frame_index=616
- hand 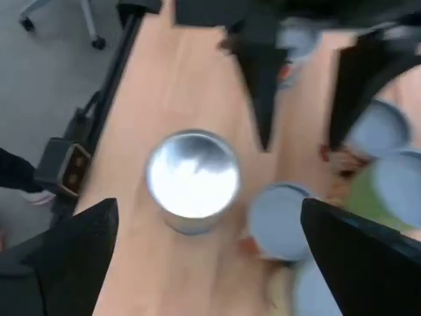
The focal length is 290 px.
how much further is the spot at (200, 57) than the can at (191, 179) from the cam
16.0 cm
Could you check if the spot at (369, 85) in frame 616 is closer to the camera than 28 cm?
Yes
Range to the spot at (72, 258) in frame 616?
6.9 cm
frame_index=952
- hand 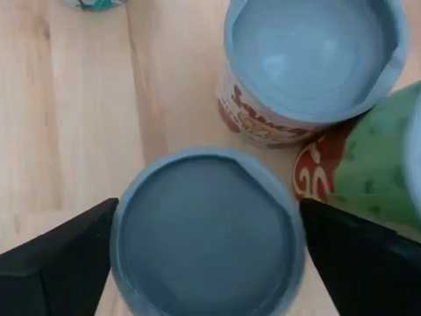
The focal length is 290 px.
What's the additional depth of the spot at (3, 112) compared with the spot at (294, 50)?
4.2 cm
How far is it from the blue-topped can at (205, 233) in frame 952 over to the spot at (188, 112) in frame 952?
7.7 cm
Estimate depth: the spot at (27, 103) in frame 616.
115.7 cm
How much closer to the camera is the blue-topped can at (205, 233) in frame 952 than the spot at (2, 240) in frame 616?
87.1 cm
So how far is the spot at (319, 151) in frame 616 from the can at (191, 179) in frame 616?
18.2 cm
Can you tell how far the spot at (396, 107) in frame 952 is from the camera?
8.2 cm
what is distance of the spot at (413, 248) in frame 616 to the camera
7.0 cm
